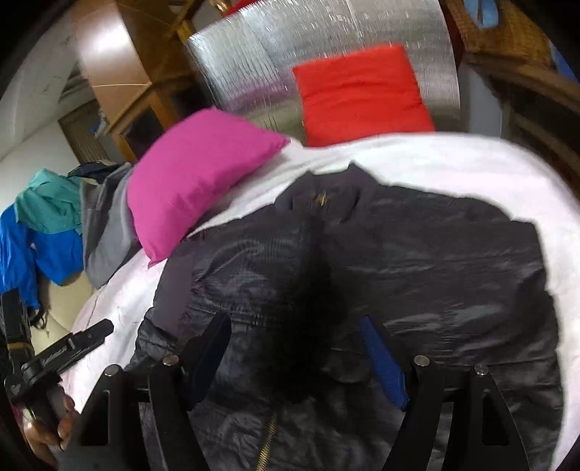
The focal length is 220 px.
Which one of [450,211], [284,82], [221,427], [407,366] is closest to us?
[407,366]

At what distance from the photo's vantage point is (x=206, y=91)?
28.27 inches

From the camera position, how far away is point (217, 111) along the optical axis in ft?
1.625

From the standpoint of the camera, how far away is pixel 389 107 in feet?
1.645

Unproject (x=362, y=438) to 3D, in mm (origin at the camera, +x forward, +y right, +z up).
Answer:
(113, 49, -131)

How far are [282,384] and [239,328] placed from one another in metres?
0.060

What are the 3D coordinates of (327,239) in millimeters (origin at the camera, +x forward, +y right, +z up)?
(254, 39, 18)

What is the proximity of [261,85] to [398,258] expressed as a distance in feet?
2.850

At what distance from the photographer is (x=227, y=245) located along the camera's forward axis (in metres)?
0.220

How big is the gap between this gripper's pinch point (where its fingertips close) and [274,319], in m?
0.049

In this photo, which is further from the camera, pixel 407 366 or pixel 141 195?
pixel 141 195

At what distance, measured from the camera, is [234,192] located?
1.568 ft

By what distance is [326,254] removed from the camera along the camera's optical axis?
0.773ft

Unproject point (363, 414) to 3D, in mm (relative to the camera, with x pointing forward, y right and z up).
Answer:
(126, 51, -116)

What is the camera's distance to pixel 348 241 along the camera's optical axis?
0.795 feet

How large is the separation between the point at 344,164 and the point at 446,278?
0.337 metres

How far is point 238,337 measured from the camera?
0.538 feet

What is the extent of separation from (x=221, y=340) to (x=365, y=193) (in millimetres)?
273

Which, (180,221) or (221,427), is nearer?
(221,427)

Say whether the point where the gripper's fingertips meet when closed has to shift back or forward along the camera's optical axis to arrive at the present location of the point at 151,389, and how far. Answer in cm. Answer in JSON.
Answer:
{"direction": "back", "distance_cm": 7.7}

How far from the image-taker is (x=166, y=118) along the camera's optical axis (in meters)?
0.648

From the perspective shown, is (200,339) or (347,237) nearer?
(200,339)

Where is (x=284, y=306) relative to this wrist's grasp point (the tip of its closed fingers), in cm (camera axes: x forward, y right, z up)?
(5.0, -0.9, -0.6)

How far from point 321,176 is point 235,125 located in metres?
0.245

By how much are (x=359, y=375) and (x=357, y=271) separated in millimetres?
100

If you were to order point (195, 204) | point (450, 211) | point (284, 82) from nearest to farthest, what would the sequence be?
point (450, 211)
point (195, 204)
point (284, 82)

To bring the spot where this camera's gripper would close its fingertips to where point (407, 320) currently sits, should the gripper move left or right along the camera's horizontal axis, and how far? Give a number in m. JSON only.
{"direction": "right", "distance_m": 0.091}
